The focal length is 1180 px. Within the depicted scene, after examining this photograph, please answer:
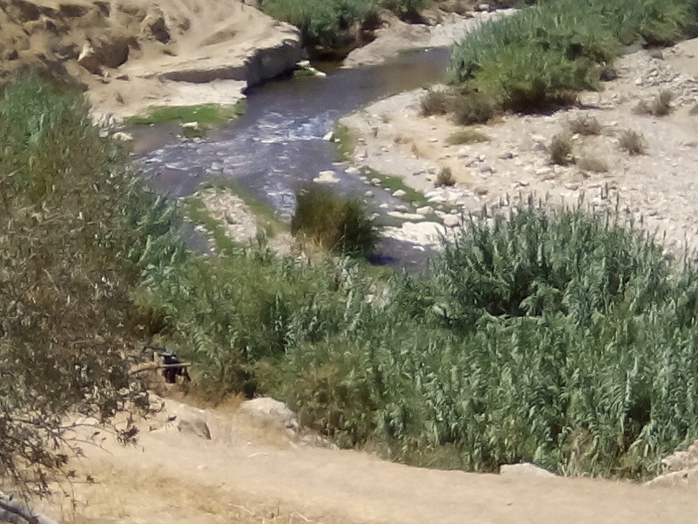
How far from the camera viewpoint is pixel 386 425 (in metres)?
10.2

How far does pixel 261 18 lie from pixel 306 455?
2513 cm

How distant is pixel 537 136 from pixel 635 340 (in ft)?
38.7

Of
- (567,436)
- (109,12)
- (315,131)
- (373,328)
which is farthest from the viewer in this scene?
(109,12)

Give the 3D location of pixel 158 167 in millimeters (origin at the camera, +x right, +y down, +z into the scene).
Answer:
(-3480, -1725, 21404)

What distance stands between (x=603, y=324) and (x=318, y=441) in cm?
315

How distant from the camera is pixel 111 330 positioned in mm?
5031

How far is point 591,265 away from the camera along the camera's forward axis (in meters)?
12.7

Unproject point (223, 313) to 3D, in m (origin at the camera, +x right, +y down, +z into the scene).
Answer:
(-1.28, 0.53, 11.96)

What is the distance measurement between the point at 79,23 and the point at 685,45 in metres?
15.4

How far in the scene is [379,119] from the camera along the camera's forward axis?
25.0 metres

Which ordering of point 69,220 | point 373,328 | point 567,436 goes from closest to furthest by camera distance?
point 69,220 < point 567,436 < point 373,328

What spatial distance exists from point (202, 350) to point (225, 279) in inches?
50.5

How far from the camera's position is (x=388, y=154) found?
2237 centimetres

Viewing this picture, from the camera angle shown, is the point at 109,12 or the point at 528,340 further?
the point at 109,12

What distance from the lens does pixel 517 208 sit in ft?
49.6

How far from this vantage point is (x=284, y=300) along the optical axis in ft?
39.9

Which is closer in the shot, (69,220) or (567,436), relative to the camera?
(69,220)

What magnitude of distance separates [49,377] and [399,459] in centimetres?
542

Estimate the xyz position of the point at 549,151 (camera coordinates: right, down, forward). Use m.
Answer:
(3.50, -1.94, 20.98)

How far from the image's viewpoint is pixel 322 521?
24.7 feet

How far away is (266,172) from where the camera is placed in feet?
70.0

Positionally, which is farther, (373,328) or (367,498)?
(373,328)
